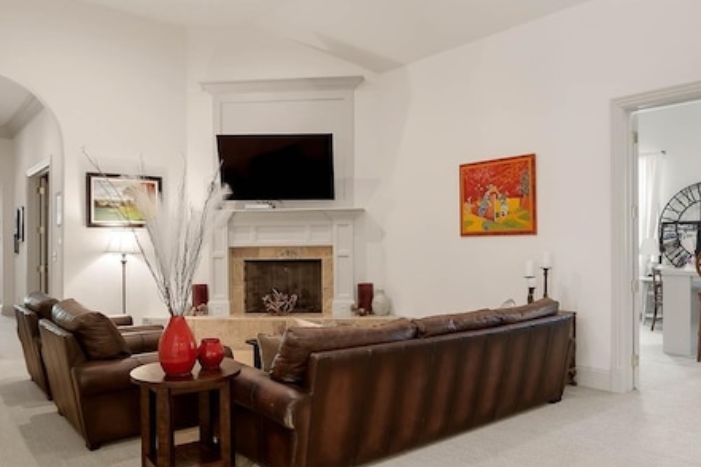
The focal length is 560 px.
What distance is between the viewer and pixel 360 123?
666 centimetres

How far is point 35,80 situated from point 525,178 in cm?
513

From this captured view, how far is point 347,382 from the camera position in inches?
109

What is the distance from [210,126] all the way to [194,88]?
531 mm

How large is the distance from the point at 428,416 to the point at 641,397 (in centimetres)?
211

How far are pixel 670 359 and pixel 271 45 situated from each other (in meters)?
5.68

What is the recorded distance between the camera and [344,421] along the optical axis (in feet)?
9.22

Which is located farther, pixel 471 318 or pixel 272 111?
pixel 272 111

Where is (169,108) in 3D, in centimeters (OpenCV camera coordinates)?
(-217, -150, 688)

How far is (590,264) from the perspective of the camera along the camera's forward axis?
457cm

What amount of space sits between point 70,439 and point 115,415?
0.41m

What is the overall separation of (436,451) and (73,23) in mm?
5906

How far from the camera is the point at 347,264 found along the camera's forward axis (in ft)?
21.9

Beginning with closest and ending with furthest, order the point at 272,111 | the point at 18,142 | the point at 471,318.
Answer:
the point at 471,318
the point at 272,111
the point at 18,142

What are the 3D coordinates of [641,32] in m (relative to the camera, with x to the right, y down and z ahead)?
(2.24, -1.54, 4.24)

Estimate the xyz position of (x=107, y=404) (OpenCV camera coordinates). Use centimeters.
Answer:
(-145, 102, 338)

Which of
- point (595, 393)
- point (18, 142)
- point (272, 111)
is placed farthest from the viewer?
point (18, 142)

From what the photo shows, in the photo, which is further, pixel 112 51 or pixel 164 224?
pixel 112 51

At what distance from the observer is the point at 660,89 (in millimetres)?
4114

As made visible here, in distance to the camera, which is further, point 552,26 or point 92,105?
point 92,105

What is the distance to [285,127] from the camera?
6.74 meters

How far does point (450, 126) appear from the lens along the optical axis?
580cm

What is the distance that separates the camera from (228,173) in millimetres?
6616
